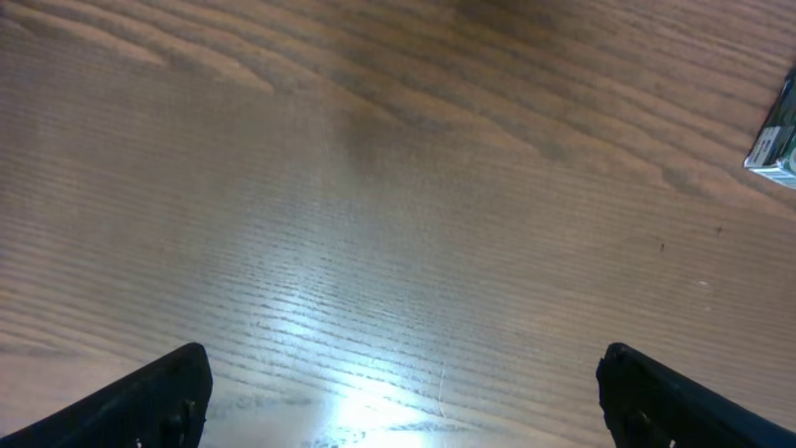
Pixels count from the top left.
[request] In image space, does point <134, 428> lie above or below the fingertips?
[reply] Below.
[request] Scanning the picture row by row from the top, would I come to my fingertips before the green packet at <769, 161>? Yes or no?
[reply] No.
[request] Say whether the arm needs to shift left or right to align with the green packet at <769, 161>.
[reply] Right.
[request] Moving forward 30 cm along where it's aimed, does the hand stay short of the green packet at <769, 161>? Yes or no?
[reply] No.
